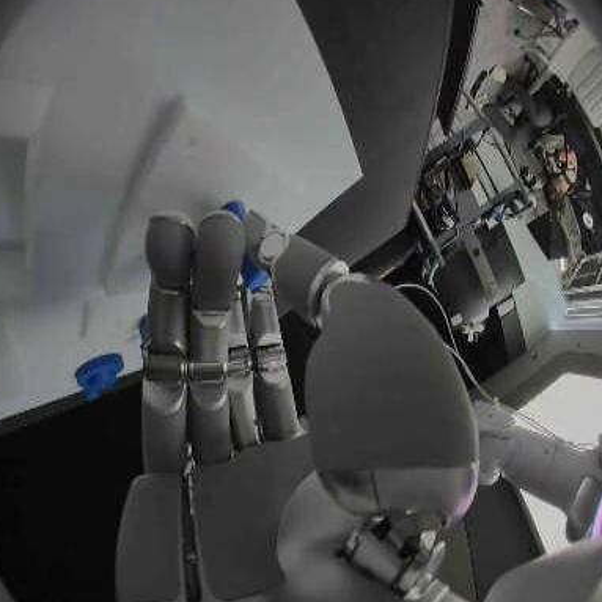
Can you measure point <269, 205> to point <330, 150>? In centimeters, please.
~5.2 cm
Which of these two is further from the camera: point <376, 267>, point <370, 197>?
Point <376, 267>
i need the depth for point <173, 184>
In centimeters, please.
~8.2 cm
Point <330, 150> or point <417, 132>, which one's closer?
Point <330, 150>
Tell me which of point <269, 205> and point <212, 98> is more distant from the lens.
Point <269, 205>
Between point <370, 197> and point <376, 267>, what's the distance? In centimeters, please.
~108.6 cm
